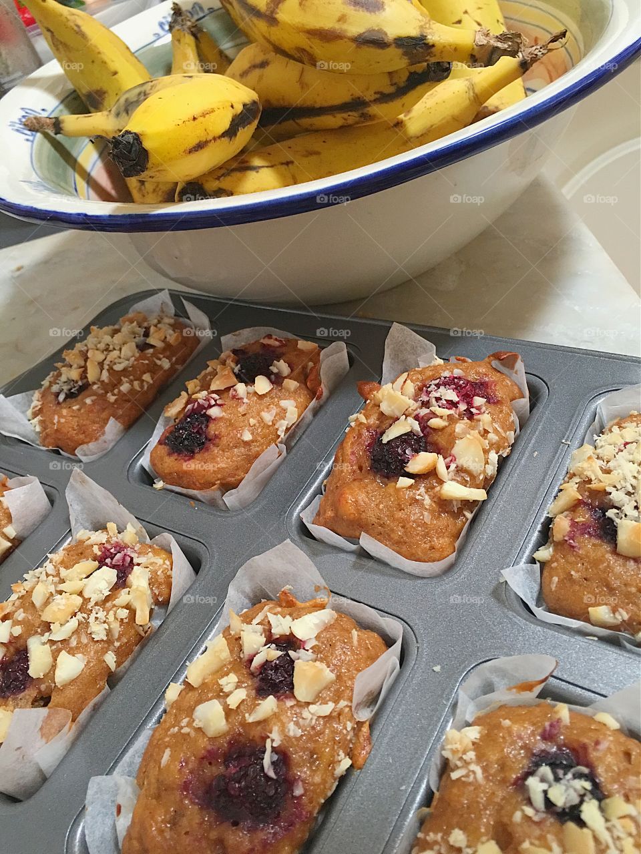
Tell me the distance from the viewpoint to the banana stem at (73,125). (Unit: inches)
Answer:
14.1
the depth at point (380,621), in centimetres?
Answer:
29.9
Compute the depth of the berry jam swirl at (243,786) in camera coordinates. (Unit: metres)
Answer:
0.265
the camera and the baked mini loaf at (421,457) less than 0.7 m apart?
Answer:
yes
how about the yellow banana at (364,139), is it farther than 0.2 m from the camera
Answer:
yes
